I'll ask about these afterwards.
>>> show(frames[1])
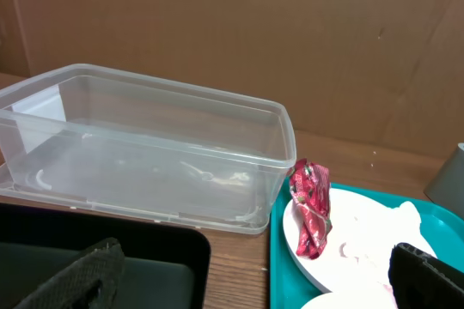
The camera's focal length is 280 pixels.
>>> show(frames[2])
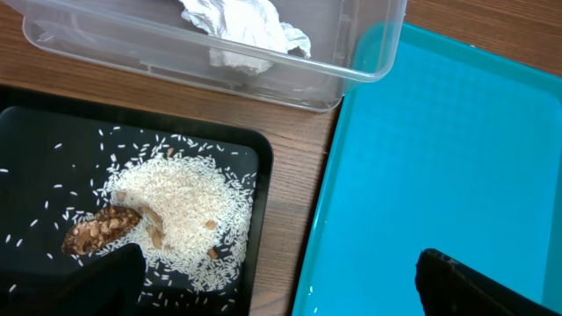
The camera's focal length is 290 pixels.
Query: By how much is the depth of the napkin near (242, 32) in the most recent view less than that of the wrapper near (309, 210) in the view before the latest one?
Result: 0.070 m
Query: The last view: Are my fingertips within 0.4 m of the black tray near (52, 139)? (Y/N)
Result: Y
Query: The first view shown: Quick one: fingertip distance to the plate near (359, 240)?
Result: about 0.297 m
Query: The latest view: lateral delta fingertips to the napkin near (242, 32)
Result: left: 0.037 m
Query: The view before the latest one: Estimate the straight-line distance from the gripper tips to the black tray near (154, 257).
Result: about 0.208 m
